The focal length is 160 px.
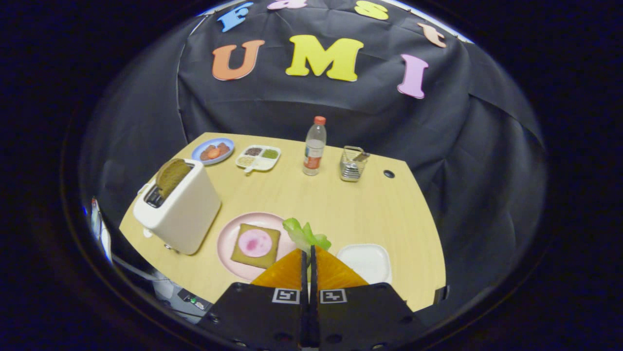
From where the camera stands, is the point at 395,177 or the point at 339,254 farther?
the point at 395,177

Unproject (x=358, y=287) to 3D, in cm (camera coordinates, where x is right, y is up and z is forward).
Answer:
(2.4, -7.1, 6.5)

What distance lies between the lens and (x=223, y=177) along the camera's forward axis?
492 millimetres

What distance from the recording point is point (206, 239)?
11.65 inches

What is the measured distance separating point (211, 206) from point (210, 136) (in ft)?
1.965

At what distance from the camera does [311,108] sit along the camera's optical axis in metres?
0.737

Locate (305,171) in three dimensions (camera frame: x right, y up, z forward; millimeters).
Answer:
(-36, 29, 561)

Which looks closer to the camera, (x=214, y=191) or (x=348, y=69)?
(x=214, y=191)

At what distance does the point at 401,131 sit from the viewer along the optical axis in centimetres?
76.8

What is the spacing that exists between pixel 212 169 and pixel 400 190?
73.5 centimetres

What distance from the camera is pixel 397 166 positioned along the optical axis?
2.291 feet

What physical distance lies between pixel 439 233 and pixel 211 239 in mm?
1158

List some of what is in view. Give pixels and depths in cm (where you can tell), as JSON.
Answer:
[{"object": "pink plate", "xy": [229, 234], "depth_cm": 31.5}, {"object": "wire basket", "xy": [353, 164]}, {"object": "blue plate", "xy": [202, 147], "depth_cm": 57.7}, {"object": "divided dish", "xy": [258, 157], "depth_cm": 58.8}, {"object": "light wooden table", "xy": [311, 204], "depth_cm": 45.6}, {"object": "bottle", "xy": [314, 146], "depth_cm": 48.0}]

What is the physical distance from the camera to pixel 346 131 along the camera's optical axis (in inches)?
32.12

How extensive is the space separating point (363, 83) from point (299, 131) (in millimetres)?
462

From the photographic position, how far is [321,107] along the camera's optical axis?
2.389 feet

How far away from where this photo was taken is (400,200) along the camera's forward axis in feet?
1.662

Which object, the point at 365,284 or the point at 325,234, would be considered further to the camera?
the point at 325,234
